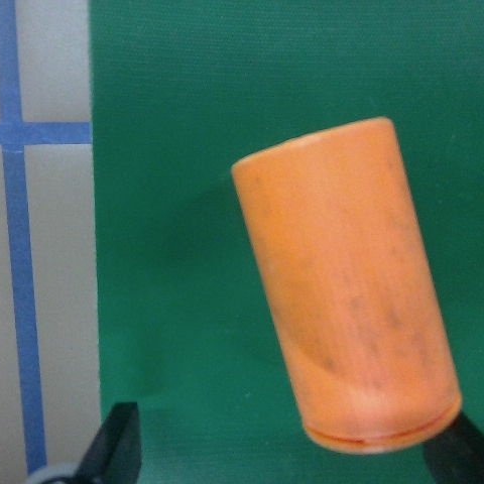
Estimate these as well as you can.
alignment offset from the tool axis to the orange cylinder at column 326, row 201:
right 0.9 centimetres, up 7.2 centimetres
